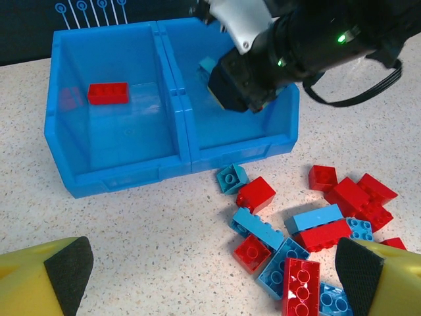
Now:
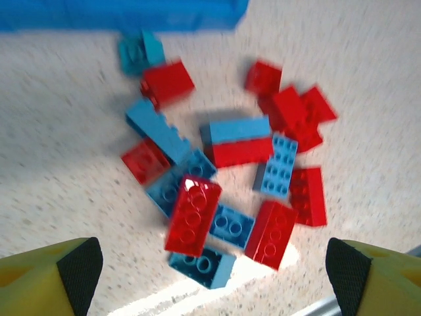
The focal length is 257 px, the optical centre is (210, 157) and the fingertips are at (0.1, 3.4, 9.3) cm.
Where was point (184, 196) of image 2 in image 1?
[290, 274]
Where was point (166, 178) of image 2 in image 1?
[270, 265]
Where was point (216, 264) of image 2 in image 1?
out of view
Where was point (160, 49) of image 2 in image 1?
[244, 173]
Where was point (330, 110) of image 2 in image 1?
[388, 191]
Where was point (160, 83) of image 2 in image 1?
[252, 195]
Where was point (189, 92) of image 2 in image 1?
[272, 197]
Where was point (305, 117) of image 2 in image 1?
[368, 199]
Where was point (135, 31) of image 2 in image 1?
[227, 166]
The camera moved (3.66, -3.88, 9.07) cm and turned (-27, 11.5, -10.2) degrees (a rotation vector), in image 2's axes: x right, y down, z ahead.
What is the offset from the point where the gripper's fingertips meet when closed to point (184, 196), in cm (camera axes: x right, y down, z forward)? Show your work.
Same point in image 1: (290, 274)
Lens distortion: small
Without the rotation = (290, 274) rotated by (27, -11.5, 10.2) degrees = (222, 151)
Parallax in y = 151 − 196 = -45 px
Pixels from centre = 151 − 157 = -6 px
Depth = (focal length × move down − pixels from centre × move ahead) / parallax = (257 × (-3.88) − (-6) × 9.07) / (-45) = (-997.16 − (-54.42)) / (-45) = -942.74 / (-45) = 20.9 cm
Right of the camera = (x − centre x) × depth / focal length = (184 − 210) × 20.9 / 257 = -2.1 cm
Down from the camera = (y − centre y) × depth / focal length = (196 − 157) × 20.9 / 257 = 3.2 cm
From the fingertips = (right, down, depth) − fingertips = (-2.1, 3.2, 20.9) − (0.1, 3.4, 9.3) = (-2.2, -0.2, 11.6) cm
Would the fingertips close on that exact spot? no
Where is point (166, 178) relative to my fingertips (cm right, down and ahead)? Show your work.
Same point in image 1: (270, 265)
Lens distortion: small
Without the rotation = (270, 265) rotated by (27, -11.5, 10.2) degrees = (206, 141)
Parallax in x = 206 − 166 = 40 px
Pixels from centre = 206 − 210 = -4 px
Depth = (focal length × move right − pixels from centre × move ahead) / parallax = (257 × 3.66 − (-4) × 9.07) / 40 = (940.62 − (-36.28)) / 40 = 976.9 / 40 = 24.4 cm
Right of the camera = (x − centre x) × depth / focal length = (166 − 210) × 24.4 / 257 = -4.2 cm
Down from the camera = (y − centre y) × depth / focal length = (178 − 157) × 24.4 / 257 = 2.0 cm
From the fingertips = (right, down, depth) − fingertips = (-4.2, 2.0, 24.4) − (0.1, 3.4, 9.3) = (-4.3, -1.4, 15.1) cm
Would the fingertips close on that exact spot? no
